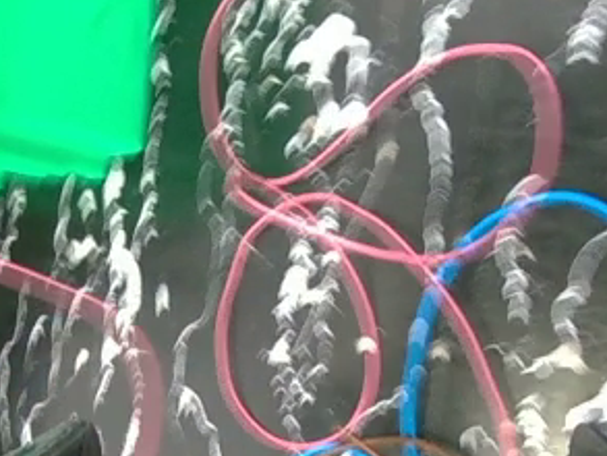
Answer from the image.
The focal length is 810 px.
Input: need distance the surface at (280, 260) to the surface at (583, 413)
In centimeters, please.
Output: About 11.8 cm.
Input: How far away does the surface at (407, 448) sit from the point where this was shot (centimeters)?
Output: About 23.5 cm.
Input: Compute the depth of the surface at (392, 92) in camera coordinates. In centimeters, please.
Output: About 25.8 cm.
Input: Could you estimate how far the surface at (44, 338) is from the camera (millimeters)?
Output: About 373 mm.
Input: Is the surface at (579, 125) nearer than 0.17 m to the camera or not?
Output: No.
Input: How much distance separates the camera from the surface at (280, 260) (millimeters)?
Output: About 280 mm.
